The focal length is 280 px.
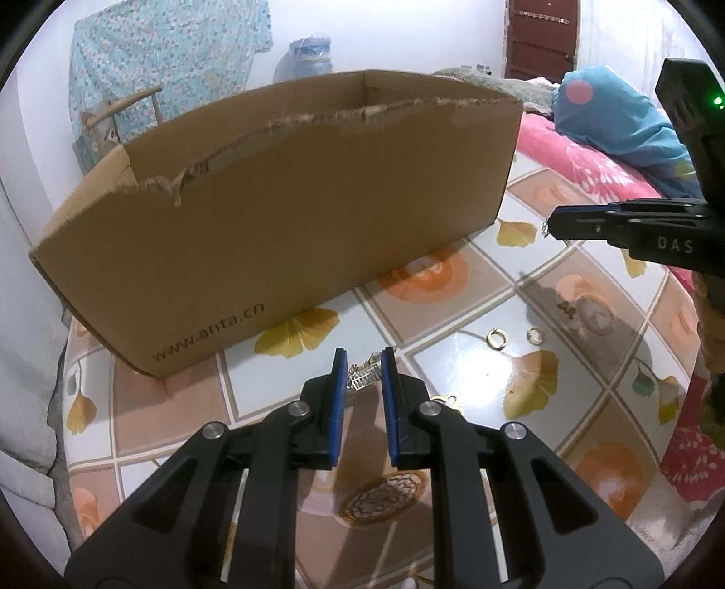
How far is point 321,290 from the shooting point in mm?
162

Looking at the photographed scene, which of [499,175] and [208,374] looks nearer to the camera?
[208,374]

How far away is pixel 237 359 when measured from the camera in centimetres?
14.7

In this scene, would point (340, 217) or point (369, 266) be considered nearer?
point (340, 217)

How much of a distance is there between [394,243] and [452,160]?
6.1cm

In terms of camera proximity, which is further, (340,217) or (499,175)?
(499,175)

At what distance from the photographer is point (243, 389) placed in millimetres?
135

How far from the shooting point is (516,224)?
0.730ft

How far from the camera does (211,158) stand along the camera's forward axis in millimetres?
79

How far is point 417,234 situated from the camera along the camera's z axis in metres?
0.173

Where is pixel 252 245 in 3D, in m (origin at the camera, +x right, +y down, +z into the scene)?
(-0.049, -0.019, 0.115)

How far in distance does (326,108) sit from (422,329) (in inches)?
10.78

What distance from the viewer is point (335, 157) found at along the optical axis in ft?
0.350

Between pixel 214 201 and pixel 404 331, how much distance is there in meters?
0.118

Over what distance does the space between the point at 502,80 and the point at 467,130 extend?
0.735m

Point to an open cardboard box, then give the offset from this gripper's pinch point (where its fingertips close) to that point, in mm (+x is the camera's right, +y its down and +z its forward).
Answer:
(281,218), offset (-35, -65, -17)

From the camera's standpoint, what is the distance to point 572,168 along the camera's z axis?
303 millimetres

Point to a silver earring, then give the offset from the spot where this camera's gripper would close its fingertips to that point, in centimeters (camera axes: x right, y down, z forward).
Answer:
(363,374), offset (0.0, 0.6, -0.3)

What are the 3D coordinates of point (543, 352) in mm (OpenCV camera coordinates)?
(109, 39, 140)
